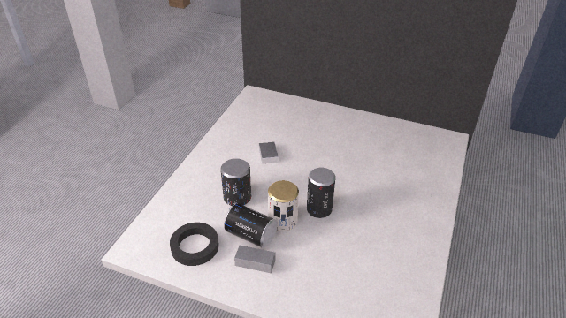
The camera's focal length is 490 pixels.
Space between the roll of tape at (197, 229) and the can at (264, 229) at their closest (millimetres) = 20 mm
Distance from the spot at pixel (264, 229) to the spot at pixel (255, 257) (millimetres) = 67 mm
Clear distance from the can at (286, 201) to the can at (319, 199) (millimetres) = 32 mm
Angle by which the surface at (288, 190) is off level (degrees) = 0 degrees
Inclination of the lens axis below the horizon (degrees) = 41 degrees
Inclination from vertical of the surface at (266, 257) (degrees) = 90 degrees
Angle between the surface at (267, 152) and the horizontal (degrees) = 0 degrees
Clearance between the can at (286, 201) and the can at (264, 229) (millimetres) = 7 mm
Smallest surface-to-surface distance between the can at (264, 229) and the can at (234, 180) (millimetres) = 37 mm
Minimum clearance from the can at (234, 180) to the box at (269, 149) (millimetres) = 112 mm
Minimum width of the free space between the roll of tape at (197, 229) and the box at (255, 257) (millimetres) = 54 mm
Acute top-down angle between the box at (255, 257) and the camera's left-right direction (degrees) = 14 degrees
